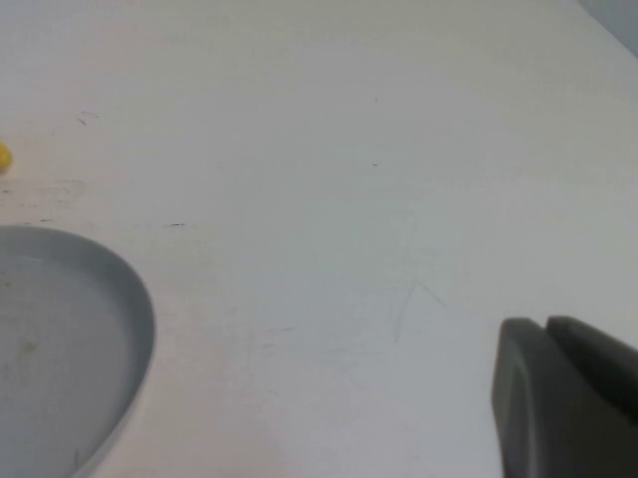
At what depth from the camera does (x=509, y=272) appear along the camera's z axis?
35.2 cm

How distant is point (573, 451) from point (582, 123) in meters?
0.471

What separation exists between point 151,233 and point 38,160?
0.383ft

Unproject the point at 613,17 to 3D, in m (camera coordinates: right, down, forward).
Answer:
(0.319, -0.253, 0.655)

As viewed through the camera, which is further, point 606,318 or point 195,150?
point 195,150

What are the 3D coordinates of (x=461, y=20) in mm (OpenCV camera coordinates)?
(152, -246, 645)

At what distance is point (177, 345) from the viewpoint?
0.990 feet

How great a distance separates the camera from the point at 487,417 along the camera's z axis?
0.913ft

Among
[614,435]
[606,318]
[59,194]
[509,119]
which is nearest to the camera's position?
[614,435]

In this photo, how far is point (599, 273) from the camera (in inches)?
13.97

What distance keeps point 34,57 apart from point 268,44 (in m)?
0.209

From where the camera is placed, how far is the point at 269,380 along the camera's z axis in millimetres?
288

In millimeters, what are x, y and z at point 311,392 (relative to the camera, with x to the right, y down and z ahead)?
(-3, 66, 284)

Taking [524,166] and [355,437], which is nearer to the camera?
[355,437]

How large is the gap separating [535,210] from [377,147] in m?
0.121

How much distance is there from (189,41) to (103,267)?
325 mm

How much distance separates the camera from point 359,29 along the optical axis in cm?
61.6

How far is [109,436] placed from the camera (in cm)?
25.4

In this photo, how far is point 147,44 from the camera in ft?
1.870

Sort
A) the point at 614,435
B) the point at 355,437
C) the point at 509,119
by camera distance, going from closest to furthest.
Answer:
the point at 614,435 → the point at 355,437 → the point at 509,119

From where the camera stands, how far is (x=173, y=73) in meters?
0.527

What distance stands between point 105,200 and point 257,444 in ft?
0.667

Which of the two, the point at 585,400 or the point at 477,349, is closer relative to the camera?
the point at 585,400
